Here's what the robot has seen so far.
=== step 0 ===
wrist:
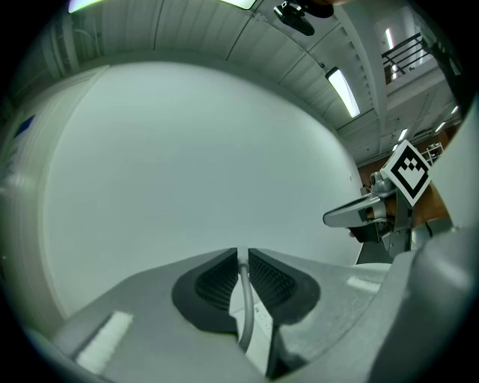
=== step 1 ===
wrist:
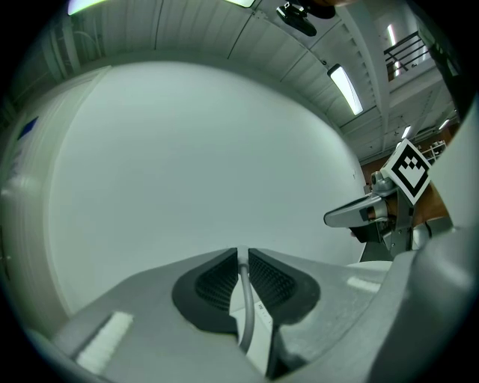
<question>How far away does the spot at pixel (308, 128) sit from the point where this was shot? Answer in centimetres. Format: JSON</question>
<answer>{"estimate_cm": 85.8}</answer>
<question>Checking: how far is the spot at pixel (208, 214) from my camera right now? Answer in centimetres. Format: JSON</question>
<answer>{"estimate_cm": 32.7}</answer>
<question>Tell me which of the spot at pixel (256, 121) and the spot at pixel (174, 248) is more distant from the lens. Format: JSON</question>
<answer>{"estimate": "spot at pixel (256, 121)"}</answer>
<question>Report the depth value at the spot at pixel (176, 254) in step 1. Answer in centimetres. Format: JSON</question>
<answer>{"estimate_cm": 26.1}</answer>
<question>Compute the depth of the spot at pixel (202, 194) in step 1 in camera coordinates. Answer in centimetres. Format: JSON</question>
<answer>{"estimate_cm": 33.5}</answer>
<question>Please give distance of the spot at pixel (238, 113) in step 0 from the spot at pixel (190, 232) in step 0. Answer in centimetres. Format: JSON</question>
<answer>{"estimate_cm": 57.1}</answer>
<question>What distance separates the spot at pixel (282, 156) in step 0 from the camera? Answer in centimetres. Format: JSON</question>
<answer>{"estimate_cm": 57.5}</answer>
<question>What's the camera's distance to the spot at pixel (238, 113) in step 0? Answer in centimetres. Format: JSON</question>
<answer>{"estimate_cm": 50.4}</answer>
